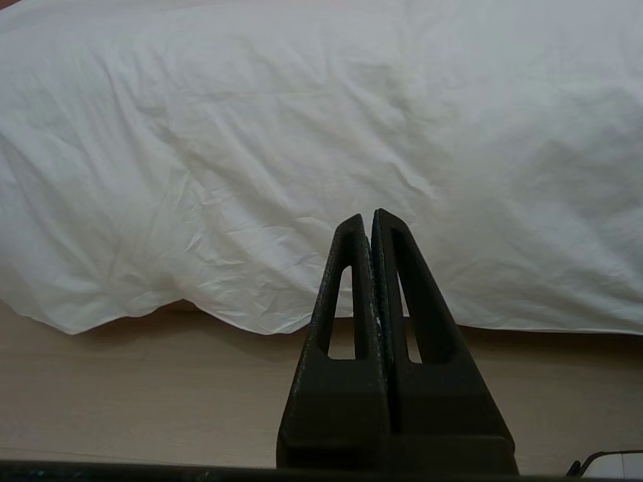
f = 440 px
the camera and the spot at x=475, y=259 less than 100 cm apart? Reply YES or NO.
YES.

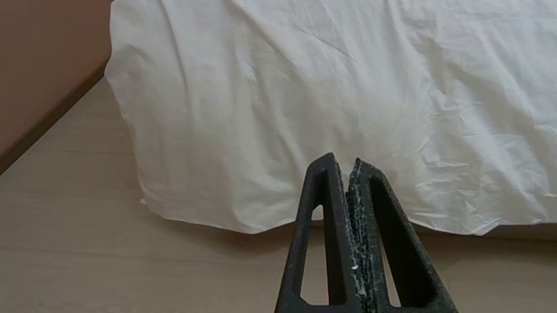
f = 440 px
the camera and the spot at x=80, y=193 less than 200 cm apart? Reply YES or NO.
YES.

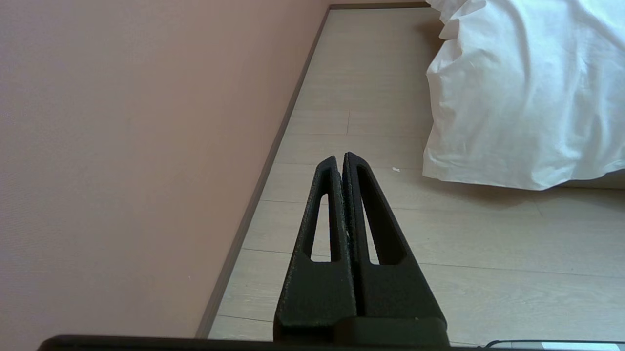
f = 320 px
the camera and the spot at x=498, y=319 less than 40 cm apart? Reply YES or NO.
NO.

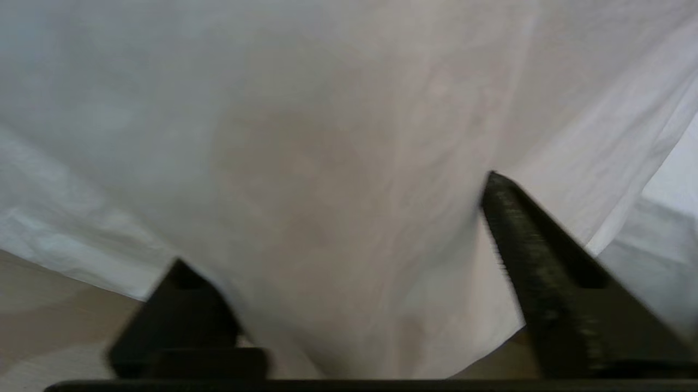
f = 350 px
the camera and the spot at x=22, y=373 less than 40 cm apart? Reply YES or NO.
NO.

